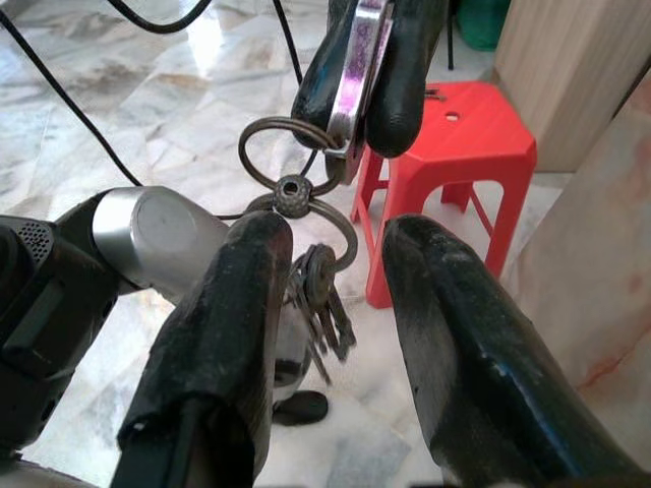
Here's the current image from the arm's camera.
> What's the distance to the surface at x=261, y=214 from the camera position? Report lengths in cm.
9.8 centimetres
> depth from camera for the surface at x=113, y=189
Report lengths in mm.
321 millimetres
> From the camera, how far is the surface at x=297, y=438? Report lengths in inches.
31.5 inches
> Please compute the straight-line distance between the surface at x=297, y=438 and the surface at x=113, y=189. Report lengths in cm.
66.0 centimetres
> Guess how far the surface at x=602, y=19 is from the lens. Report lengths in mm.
913 millimetres
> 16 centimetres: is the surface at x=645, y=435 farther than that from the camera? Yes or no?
Yes
